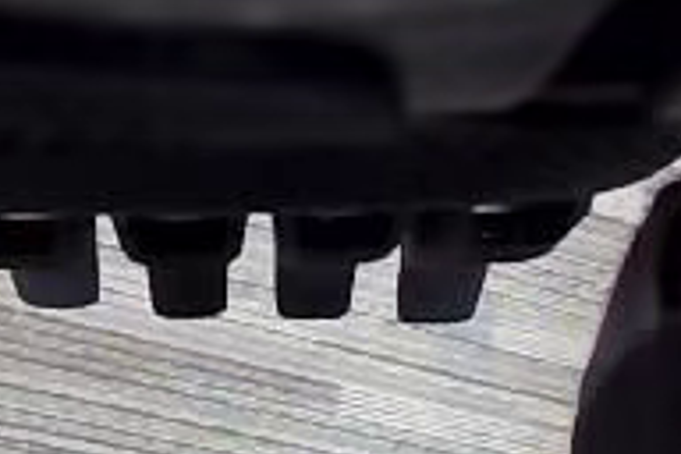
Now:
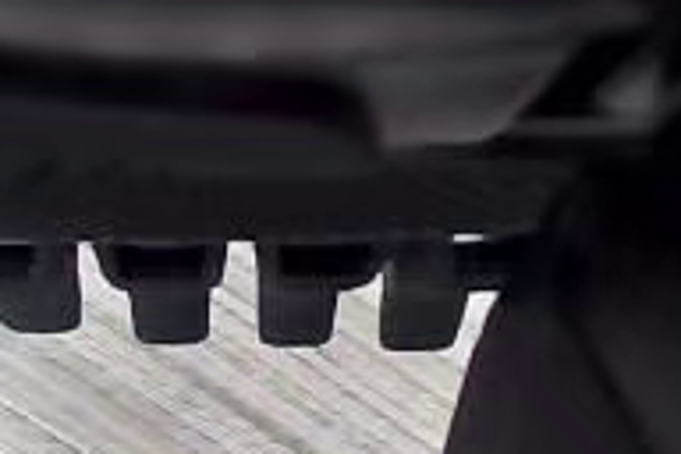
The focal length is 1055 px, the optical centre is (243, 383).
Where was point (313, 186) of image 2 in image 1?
on the gripper
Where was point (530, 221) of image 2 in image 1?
on the gripper
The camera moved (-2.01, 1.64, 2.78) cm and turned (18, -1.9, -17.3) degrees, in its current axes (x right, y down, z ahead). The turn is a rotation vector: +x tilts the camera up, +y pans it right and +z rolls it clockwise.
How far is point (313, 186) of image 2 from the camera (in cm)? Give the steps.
Match in image 1: it moves with the camera, so can't triangulate
Depth ≈ 6.8 cm
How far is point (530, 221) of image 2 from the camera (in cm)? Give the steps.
Match in image 1: it moves with the camera, so can't triangulate
Depth ≈ 6.6 cm
